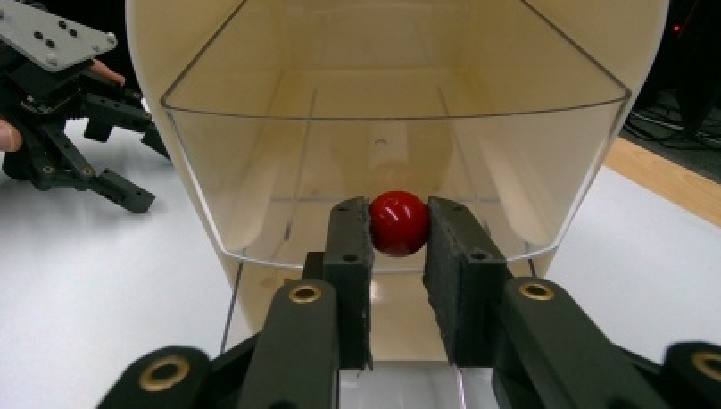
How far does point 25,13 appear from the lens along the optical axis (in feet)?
0.805

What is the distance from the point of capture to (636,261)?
0.872 ft

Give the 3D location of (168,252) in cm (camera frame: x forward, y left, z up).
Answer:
(28.2, 13.9, -3.5)

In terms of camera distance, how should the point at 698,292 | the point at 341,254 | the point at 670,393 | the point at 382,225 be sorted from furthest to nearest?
the point at 698,292 > the point at 382,225 > the point at 341,254 > the point at 670,393

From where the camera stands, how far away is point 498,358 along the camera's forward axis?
74 mm

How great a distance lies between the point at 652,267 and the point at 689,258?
0.101ft

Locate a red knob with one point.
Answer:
(398, 224)

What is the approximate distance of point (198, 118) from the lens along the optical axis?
118 millimetres

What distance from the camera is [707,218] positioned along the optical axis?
0.320m

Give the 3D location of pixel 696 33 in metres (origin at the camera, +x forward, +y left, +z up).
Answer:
(1.552, -1.368, 0.697)

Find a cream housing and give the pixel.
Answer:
(629, 41)

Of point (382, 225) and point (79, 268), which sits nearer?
point (382, 225)

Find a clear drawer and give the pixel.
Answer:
[391, 175]

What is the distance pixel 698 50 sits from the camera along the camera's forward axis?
1509 millimetres

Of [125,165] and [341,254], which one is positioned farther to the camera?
[125,165]

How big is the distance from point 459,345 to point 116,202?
305mm

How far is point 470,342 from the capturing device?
7.8 cm

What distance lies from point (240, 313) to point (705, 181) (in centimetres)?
42.4

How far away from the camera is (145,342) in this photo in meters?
0.229

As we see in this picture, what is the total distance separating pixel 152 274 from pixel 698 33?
6.918 ft
